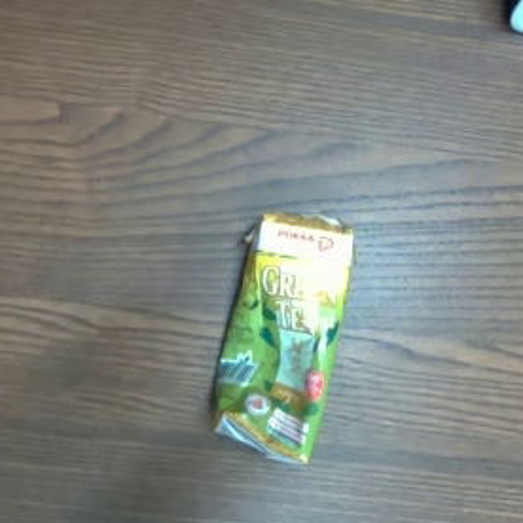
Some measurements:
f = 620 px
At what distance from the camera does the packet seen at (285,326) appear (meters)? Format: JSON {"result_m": 0.339}
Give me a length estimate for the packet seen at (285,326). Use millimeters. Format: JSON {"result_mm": 131}
